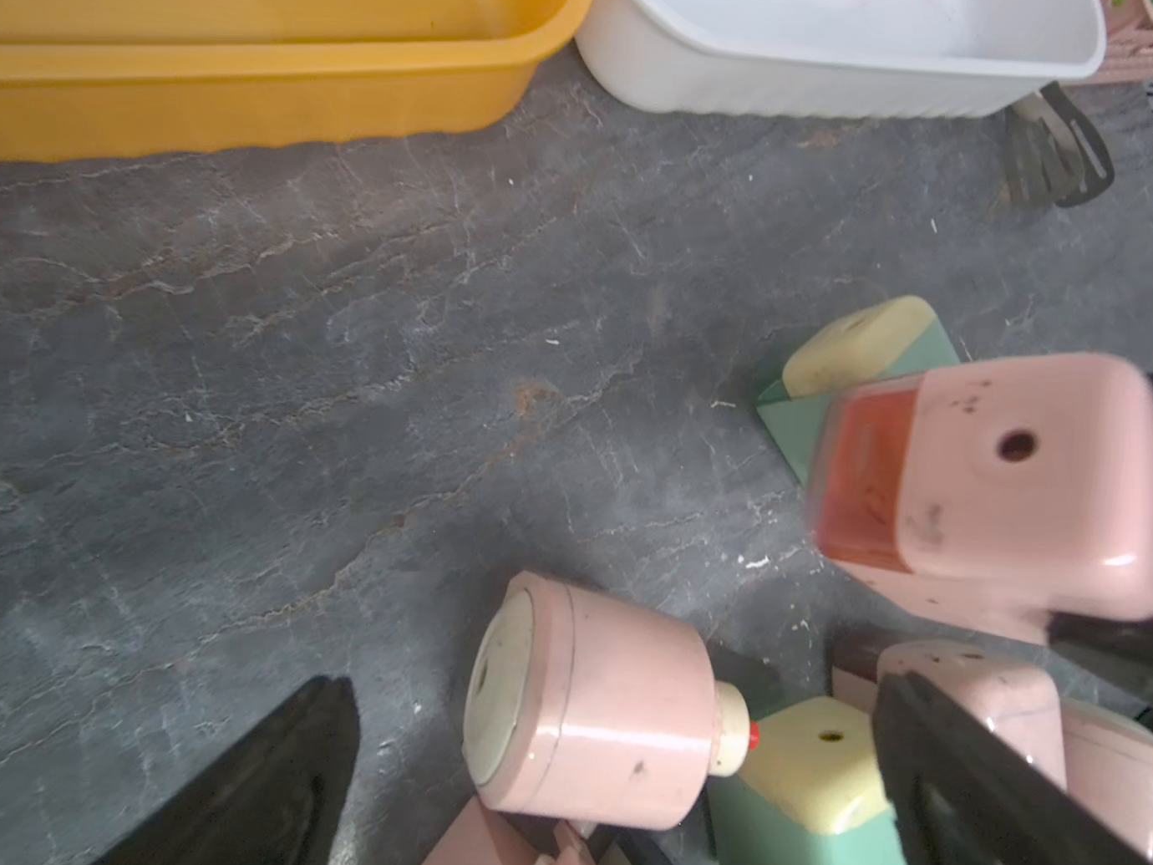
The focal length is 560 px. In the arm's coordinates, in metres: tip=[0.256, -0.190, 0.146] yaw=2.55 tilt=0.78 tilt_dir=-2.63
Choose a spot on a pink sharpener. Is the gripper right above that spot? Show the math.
Pink sharpener: pixel (603, 721)
Where the gripper would land: (515, 624)
Offset right in the picture ≈ 0.020 m
Offset up in the picture ≈ -0.020 m
Picture right, in the arm's axes = (cos(yaw), sin(yaw)) = (cos(2.55), sin(2.55)) = (-0.830, 0.558)
Picture up, in the arm's axes = (-sin(yaw), cos(yaw)) = (-0.558, -0.830)
Move = offset right × picture right + offset up × picture up = 0.020 × (-0.830, 0.558) + (-0.020) × (-0.558, -0.830) = (-0.005, 0.028) m
Target = tip + move = (0.256, -0.190) + (-0.005, 0.028) = (0.251, -0.162) m
Length of the move = √((-0.005)² + 0.028²) = 0.028 m
Lined up (within 0.02 m)? 0.028 ≥ 0.02, so no
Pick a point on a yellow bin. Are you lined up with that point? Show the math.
Yellow bin: pixel (102, 14)
Where the gripper would land: (515, 624)
Offset right in the picture ≈ -0.140 m
Offset up in the picture ≈ 0.195 m
Picture right, in the arm's axes = (cos(yaw), sin(yaw)) = (cos(2.55), sin(2.55)) = (-0.830, 0.558)
Picture up, in the arm's axes = (-sin(yaw), cos(yaw)) = (-0.558, -0.830)
Move = offset right × picture right + offset up × picture up = -0.140 × (-0.830, 0.558) + 0.195 × (-0.558, -0.830) = (0.007, -0.240) m
Target = tip + move = (0.256, -0.190) + (0.007, -0.240) = (0.263, -0.430) m
Length of the move = √(0.007² + (-0.240)²) = 0.240 m
Lined up (within 0.02 m)? 0.240 ≥ 0.02, so no
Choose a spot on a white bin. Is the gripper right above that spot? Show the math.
White bin: pixel (770, 4)
Where the gripper would land: (515, 624)
Offset right in the picture ≈ 0.163 m
Offset up in the picture ≈ 0.306 m
Picture right, in the arm's axes = (cos(yaw), sin(yaw)) = (cos(2.55), sin(2.55)) = (-0.830, 0.558)
Picture up, in the arm's axes = (-sin(yaw), cos(yaw)) = (-0.558, -0.830)
Move = offset right × picture right + offset up × picture up = 0.163 × (-0.830, 0.558) + 0.306 × (-0.558, -0.830) = (-0.306, -0.163) m
Target = tip + move = (0.256, -0.190) + (-0.306, -0.163) = (-0.050, -0.353) m
Length of the move = √((-0.306)² + (-0.163)²) = 0.347 m
Lined up (within 0.02 m)? 0.347 ≥ 0.02, so no
